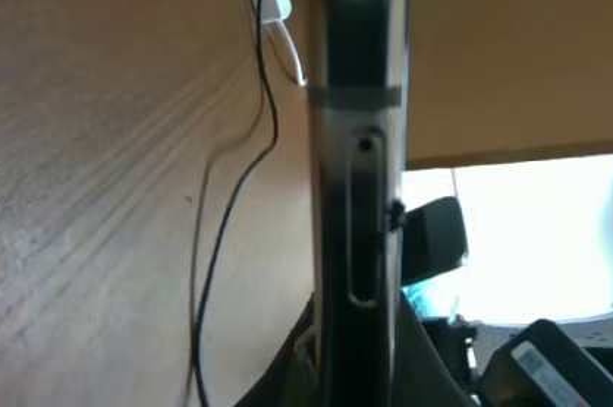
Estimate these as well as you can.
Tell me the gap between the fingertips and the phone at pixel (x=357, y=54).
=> 60mm
